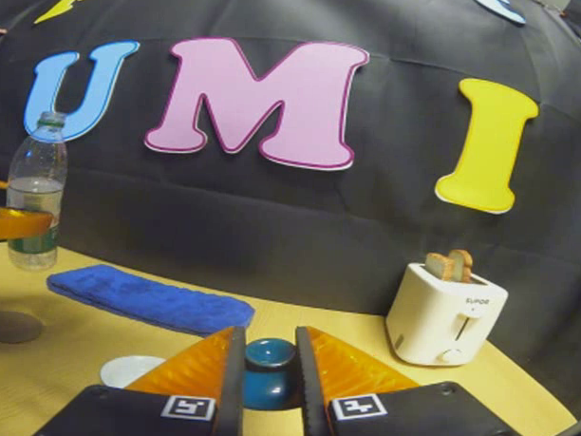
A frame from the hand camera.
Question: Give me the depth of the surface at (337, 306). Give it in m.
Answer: 0.536 metres

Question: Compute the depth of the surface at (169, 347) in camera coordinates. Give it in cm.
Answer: 31.3 centimetres

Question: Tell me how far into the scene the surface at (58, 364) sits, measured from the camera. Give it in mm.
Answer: 185 millimetres

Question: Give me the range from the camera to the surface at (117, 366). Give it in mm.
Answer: 209 millimetres

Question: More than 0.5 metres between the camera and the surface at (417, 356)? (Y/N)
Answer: N

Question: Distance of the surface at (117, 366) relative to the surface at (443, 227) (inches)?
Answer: 21.8 inches

